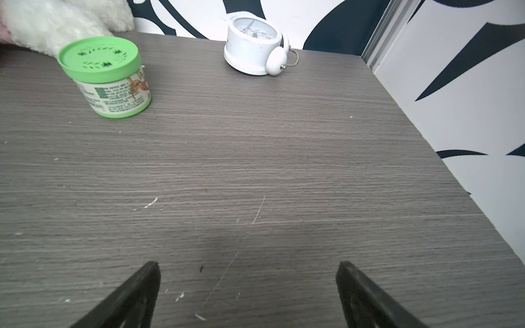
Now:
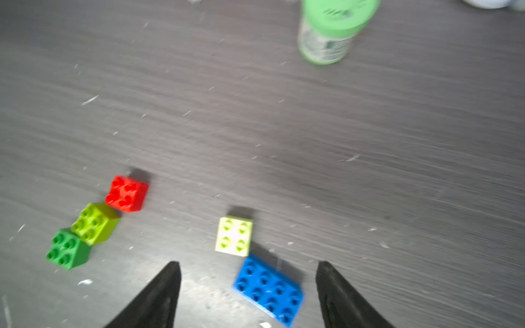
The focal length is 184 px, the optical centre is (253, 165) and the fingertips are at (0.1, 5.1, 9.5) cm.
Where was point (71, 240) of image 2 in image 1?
out of view
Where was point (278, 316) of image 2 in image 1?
out of view
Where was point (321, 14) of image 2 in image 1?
[79, 65]
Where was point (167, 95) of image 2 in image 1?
out of view
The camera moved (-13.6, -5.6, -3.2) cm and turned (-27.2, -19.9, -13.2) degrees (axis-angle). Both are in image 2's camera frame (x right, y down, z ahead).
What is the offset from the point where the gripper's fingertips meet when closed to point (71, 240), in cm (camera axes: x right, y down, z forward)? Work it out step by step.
Match in image 1: out of view, so can't triangulate
Estimated depth: about 20.3 cm
Right of the camera: about -20.1 cm
Down from the camera: about 7.7 cm
Offset = (right, down, depth) - fingertips = (-20.1, 7.7, 20.3) - (0.1, 5.1, 9.5) = (-20.2, 2.6, 10.8) cm
Between the fingers? no
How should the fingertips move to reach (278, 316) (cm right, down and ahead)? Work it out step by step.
Match in image 1: out of view, so can't triangulate
Estimated depth: about 16.9 cm
Right of the camera: about 2.3 cm
Down from the camera: about 13.0 cm
Offset = (right, down, depth) - fingertips = (2.3, 13.0, 16.9) - (0.1, 5.1, 9.5) = (2.2, 7.9, 7.4) cm
Between the fingers? no
